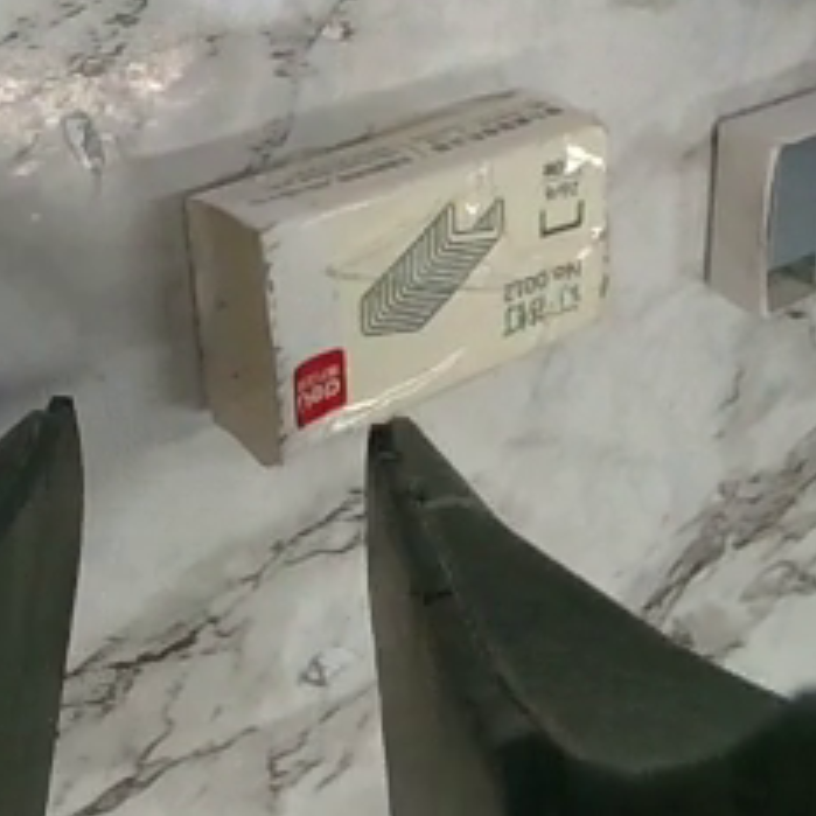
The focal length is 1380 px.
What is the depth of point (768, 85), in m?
0.221
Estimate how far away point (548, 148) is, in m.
0.173
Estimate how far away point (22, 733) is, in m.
0.113
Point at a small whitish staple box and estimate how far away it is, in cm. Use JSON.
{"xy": [376, 271], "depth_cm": 16.3}
